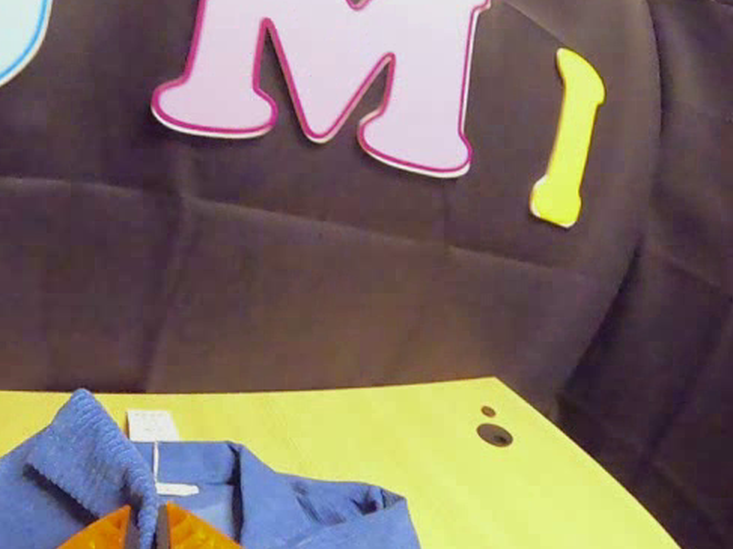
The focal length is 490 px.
true distance point (24, 200) to the small neck label @ (151, 426) - 28.2cm
which farther point (24, 200) or point (235, 345) - point (235, 345)
range to point (3, 388) - 38.1cm
camera proximity the small neck label @ (151, 426) vs point (402, 282) - the small neck label @ (151, 426)
